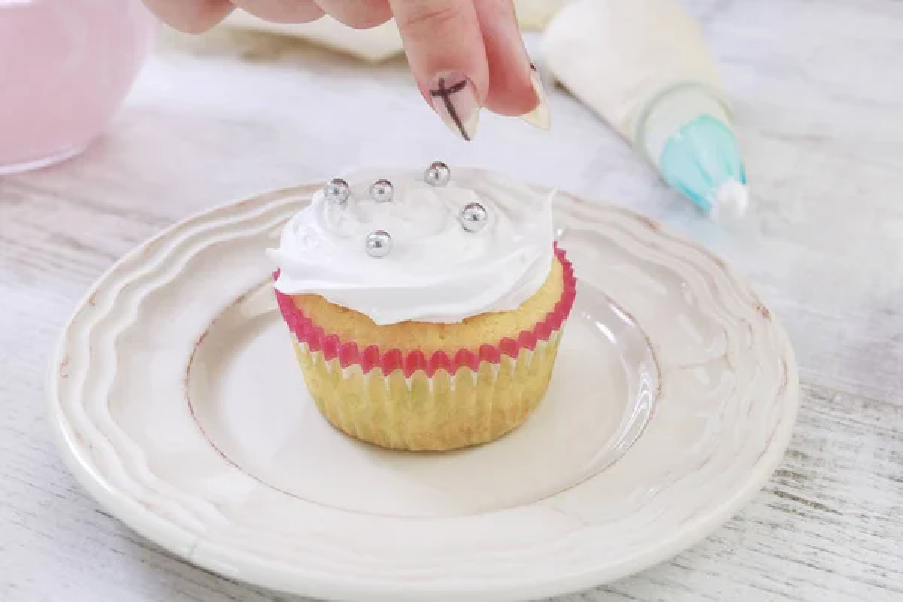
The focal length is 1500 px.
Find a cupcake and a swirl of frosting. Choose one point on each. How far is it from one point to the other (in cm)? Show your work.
Cupcake: pixel (423, 304), depth ≈ 34.0 cm
Swirl of frosting: pixel (420, 247), depth ≈ 34.9 cm
Offset across the image ≈ 1.3 cm
Depth offset = 34.9 - 34.0 = 0.9 cm
Straight-line distance = √(offset across the image² + depth offset²) = √(1.3² + 0.9²) = 1.6 cm
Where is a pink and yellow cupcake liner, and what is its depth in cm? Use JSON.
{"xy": [431, 383], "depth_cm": 35.0}
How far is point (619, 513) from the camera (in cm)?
31.4
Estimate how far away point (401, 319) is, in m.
0.341
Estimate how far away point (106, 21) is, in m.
0.459
